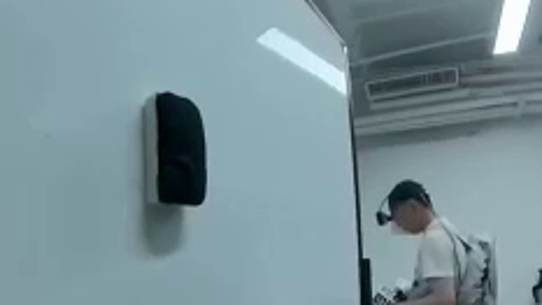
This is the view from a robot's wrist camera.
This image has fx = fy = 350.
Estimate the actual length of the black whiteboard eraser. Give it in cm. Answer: 10.1
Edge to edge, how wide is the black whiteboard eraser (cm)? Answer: 5.6
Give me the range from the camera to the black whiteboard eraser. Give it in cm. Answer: 31.8
